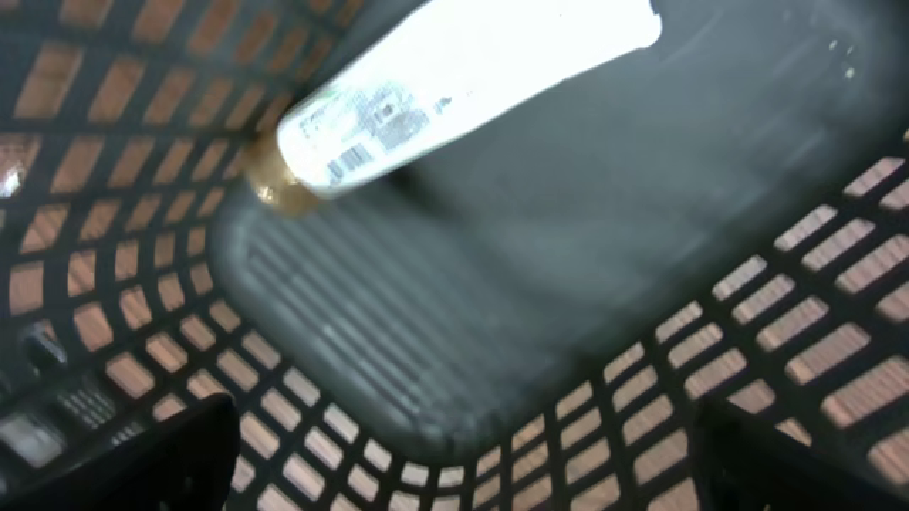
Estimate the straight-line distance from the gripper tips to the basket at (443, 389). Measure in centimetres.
approx 21.8 cm
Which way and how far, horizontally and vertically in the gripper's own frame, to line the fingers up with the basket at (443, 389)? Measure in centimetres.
It's 0.8 cm left and 14.2 cm down in the gripper's frame.
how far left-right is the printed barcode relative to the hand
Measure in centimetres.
That's 4.9 cm left.
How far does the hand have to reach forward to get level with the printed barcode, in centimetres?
15.5 cm from the fingertips.
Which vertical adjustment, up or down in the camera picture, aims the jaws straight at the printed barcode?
Needs to go up.
